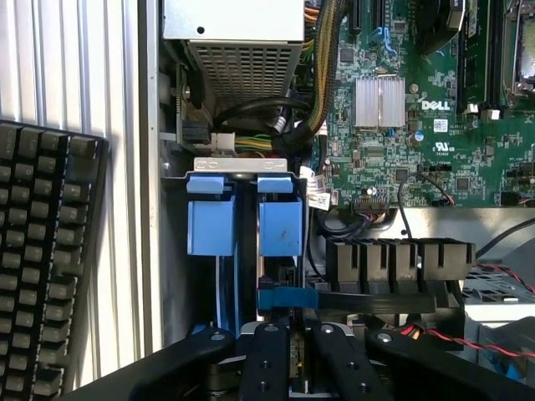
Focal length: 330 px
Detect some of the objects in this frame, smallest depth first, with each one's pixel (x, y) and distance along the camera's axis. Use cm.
- silver heat sink: [245, 50]; 15.5 cm
- black keyboard: [52, 181]; 27.7 cm
- silver heat sink: [377, 102]; 28.8 cm
- green motherboard: [480, 161]; 30.3 cm

